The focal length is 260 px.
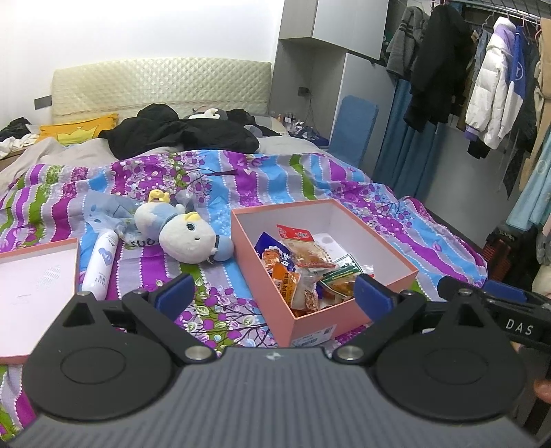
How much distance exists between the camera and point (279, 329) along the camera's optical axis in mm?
415

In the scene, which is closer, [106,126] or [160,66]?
[106,126]

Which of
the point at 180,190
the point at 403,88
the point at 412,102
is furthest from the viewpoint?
the point at 403,88

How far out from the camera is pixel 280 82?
2.075 meters

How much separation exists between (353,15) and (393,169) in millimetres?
1550

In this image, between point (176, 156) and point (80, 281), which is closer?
point (80, 281)

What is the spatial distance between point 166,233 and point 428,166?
2.365 m

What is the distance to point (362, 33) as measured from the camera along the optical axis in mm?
1630

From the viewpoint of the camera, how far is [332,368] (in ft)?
0.176

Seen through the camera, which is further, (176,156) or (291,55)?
(291,55)

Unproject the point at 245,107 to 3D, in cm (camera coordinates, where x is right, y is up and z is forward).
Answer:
(-24.4, 91.5, 201.8)

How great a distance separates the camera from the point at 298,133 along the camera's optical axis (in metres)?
2.155

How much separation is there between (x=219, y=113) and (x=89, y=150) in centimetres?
93.4

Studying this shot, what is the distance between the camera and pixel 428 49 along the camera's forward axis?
3.351 ft

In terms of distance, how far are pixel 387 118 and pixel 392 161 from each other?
1.476ft

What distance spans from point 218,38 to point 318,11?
828 mm

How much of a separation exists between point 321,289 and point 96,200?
604mm

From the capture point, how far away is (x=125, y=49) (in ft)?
4.619

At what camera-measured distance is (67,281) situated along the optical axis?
1.460ft

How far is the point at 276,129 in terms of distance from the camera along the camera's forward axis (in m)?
1.763

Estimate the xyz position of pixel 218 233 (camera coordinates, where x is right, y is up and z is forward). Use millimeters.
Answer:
(-157, -46, 701)

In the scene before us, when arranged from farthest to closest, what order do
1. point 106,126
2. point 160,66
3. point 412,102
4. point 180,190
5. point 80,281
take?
point 160,66, point 106,126, point 412,102, point 180,190, point 80,281

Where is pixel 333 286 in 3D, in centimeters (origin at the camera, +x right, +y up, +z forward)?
(12.3, -14.6, 51.4)
